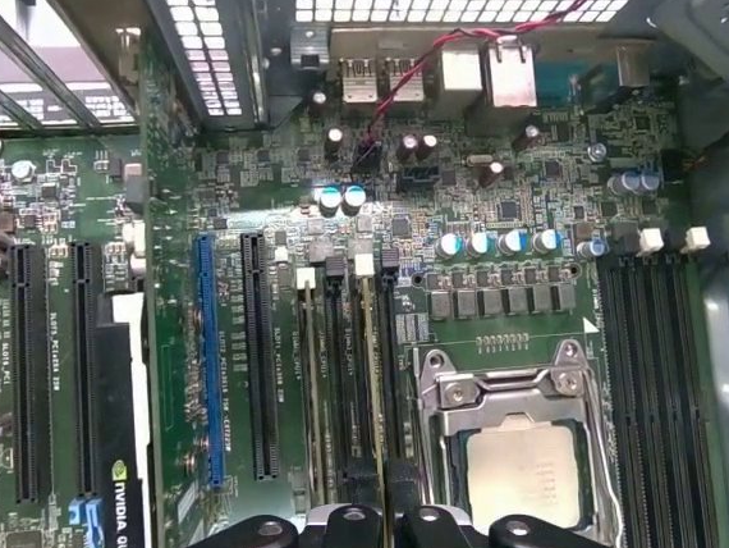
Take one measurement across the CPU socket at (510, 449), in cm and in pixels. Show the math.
True size ≈ 7.4 cm
Opposite edges: (421, 455), (605, 443)
Size in the image = sqrt((605 - 421)^2 + (455 - 443)^2) = 184 px
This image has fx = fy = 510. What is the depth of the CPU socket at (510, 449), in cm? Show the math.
Distance = focal length * true size / size in the image = 510 * 7.4 / 184 = 20.5 cm
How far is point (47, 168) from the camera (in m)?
0.189
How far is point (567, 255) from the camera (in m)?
0.208
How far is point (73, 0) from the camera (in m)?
0.115
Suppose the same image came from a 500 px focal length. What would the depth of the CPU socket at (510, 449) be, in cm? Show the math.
Distance = focal length * true size / size in the image = 500 * 7.4 / 184 = 20.1 cm
